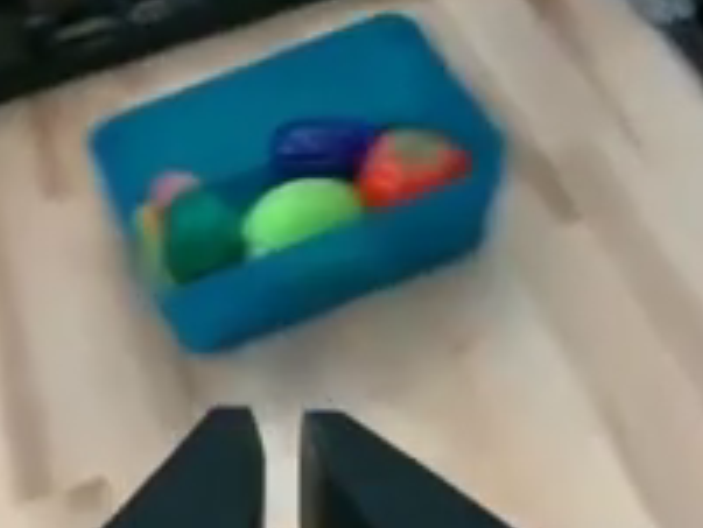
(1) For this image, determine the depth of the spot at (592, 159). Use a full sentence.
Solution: The camera's distance to the spot at (592, 159) comes out to 754 mm.
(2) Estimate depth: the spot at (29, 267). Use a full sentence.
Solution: The camera sees the spot at (29, 267) at a depth of 729 mm.
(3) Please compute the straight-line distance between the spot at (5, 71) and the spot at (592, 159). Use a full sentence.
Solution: The distance from the spot at (5, 71) to the spot at (592, 159) is 429 mm.
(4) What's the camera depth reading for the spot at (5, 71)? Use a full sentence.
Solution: The spot at (5, 71) sits 833 mm from the camera.
